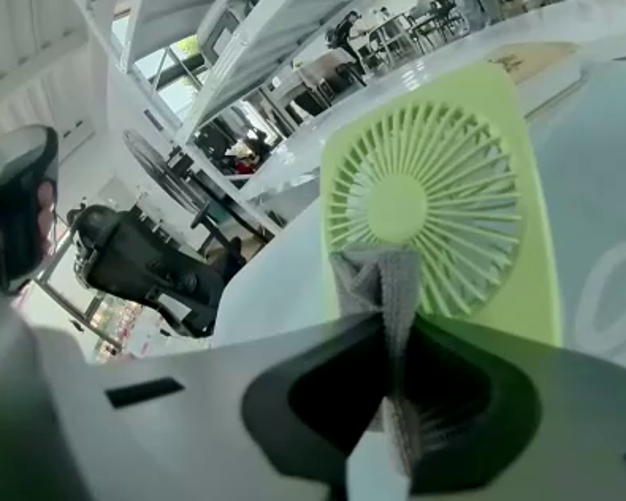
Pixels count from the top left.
What is the distance between the camera and the grey cloth at (384, 273)? 10cm
Tell me which of point (248, 62) and the green fan at (428, 197) sits nearer to the lens. the green fan at (428, 197)
Which is at less depth: point (324, 222) or point (420, 249)? point (420, 249)
Quick one: depth of point (571, 338)? 7cm
is point (539, 276) behind point (249, 24) depth-wise
(yes/no) no
Tell me the distance from the viewpoint to point (584, 298). 7cm
How far would I have to move to get from the grey cloth at (384, 273) to the green fan at (428, 197) in a straight line? 4cm
